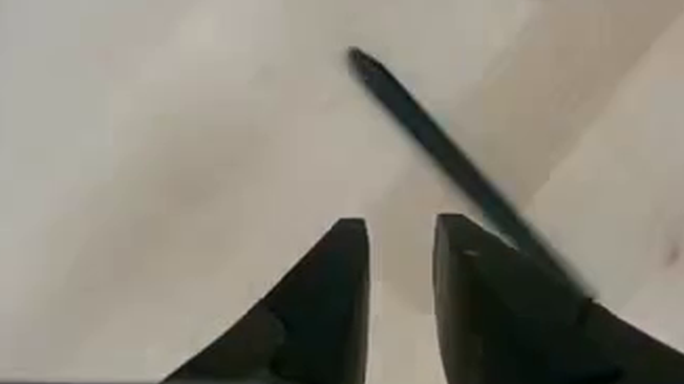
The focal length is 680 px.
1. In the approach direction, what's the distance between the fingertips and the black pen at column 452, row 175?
The approach-axis offset between the TCP and the black pen at column 452, row 175 is 14 centimeters.
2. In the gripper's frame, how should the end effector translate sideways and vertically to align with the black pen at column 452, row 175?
The sideways and vertical offset from the gripper's axis to the black pen at column 452, row 175 is 4 centimeters to the right and 5 centimeters down.
